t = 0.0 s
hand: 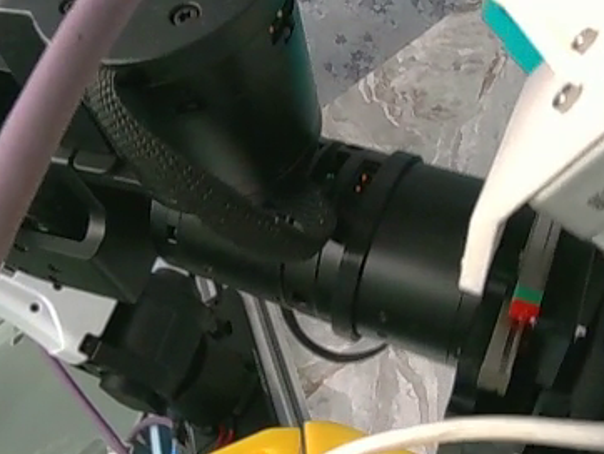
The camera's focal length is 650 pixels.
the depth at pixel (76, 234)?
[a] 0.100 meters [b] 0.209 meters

[b] 0.209 meters

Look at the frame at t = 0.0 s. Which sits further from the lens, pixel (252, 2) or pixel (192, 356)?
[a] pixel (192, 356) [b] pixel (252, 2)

[a] pixel (192, 356)

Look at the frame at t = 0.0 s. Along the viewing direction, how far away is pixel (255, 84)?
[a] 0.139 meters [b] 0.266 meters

[a] 0.139 meters

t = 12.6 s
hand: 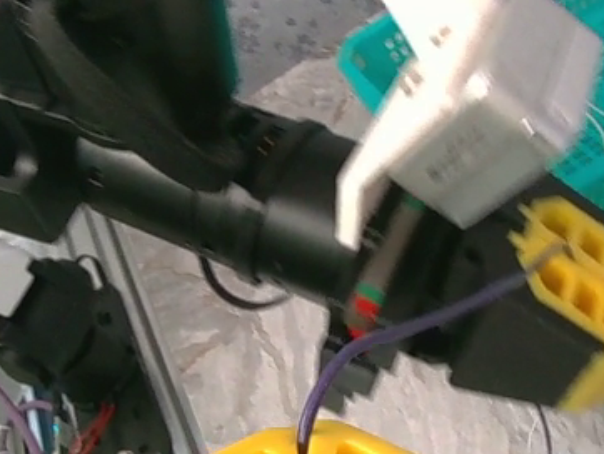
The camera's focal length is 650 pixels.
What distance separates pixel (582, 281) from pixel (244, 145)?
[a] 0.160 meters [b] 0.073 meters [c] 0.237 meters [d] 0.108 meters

[d] 0.108 meters

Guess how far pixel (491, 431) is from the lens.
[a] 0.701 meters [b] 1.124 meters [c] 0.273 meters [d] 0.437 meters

[d] 0.437 meters

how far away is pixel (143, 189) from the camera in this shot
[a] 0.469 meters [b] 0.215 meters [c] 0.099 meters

[b] 0.215 meters

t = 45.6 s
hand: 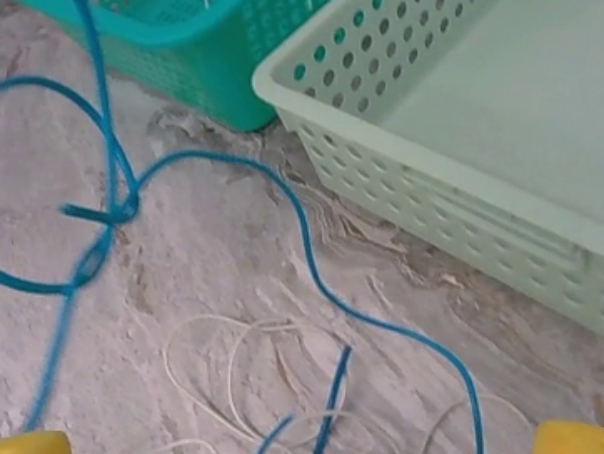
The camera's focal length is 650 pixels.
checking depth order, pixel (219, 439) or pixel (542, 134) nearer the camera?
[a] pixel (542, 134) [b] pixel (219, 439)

[b] pixel (219, 439)

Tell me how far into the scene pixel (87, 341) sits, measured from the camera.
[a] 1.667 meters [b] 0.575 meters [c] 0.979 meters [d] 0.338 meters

[d] 0.338 meters

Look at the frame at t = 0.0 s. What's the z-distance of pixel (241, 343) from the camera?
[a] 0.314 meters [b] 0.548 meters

[b] 0.548 meters

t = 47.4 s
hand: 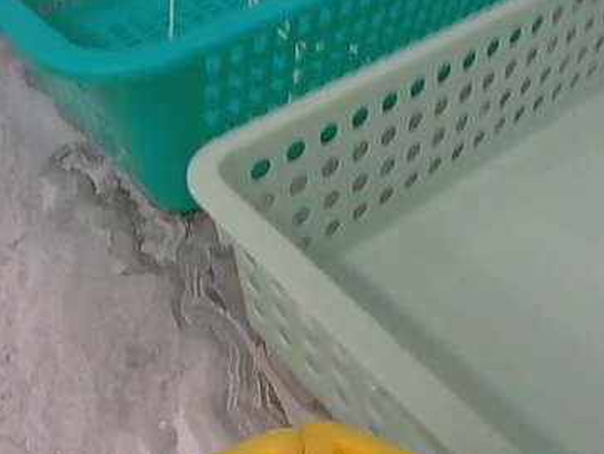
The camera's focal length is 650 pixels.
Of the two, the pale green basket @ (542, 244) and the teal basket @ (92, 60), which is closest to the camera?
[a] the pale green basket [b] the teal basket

[b] the teal basket

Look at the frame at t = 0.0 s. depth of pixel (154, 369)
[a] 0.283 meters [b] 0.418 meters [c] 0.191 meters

[b] 0.418 meters

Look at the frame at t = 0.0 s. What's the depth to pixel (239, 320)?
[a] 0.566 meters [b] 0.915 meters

[a] 0.566 meters

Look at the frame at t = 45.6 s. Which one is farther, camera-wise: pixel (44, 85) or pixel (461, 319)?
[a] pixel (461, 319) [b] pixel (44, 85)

[b] pixel (44, 85)

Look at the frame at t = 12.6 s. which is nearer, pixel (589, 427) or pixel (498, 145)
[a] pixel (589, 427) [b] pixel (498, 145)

[b] pixel (498, 145)

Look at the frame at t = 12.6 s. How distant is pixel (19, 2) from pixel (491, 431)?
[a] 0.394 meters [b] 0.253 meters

[a] 0.394 meters

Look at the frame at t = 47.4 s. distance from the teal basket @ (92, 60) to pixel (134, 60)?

0.013 meters.

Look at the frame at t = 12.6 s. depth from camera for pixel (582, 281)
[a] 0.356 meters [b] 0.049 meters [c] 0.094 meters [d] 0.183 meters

[d] 0.183 meters

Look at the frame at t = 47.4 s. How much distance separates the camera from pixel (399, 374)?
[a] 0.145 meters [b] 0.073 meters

[a] 0.145 meters

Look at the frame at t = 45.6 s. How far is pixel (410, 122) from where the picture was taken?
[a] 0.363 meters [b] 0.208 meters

[a] 0.363 meters

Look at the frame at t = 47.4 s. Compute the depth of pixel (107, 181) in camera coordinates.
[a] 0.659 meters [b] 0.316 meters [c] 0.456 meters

[b] 0.316 meters

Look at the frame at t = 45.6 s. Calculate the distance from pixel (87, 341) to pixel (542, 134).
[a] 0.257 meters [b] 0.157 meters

[a] 0.257 meters

